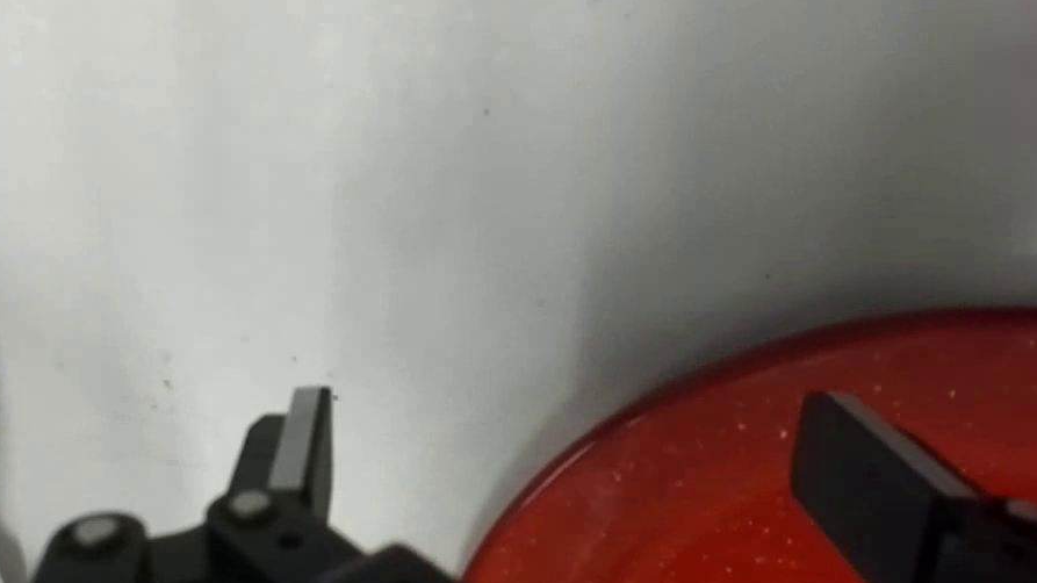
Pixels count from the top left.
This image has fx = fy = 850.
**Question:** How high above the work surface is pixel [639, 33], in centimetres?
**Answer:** 0.0 centimeters

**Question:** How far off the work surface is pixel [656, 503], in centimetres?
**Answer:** 2.5 centimeters

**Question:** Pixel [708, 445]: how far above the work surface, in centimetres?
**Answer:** 2.4 centimeters

